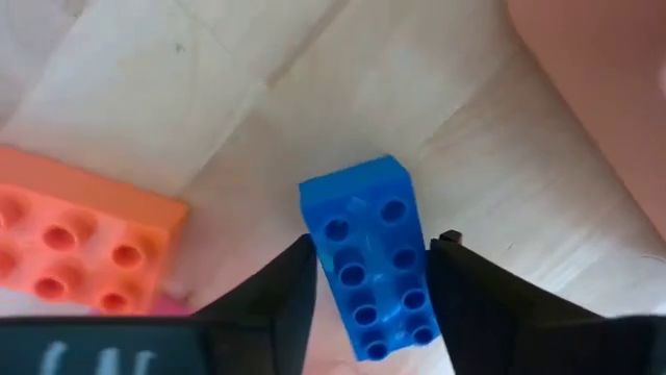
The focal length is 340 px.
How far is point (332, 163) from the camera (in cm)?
10.8
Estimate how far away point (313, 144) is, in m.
0.105
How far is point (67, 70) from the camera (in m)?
0.090
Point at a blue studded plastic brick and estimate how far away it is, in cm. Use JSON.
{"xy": [357, 201], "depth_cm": 9.4}
